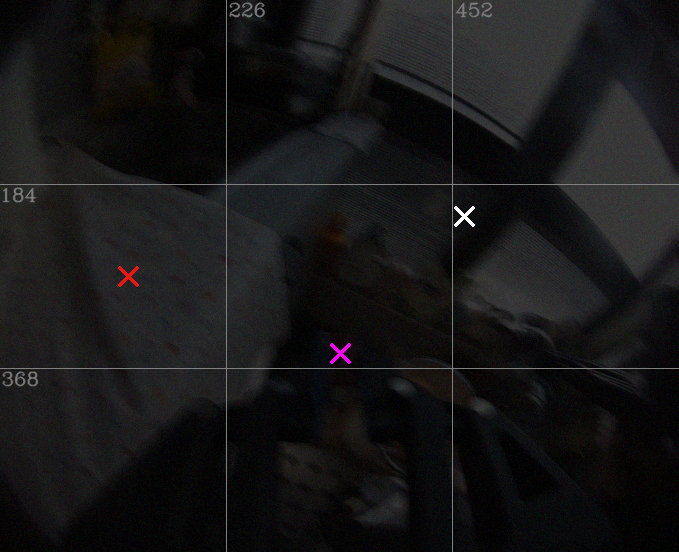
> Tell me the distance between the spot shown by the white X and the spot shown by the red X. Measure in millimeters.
819 mm
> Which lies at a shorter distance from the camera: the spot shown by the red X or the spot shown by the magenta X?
The spot shown by the magenta X
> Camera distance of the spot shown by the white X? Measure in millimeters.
731 mm
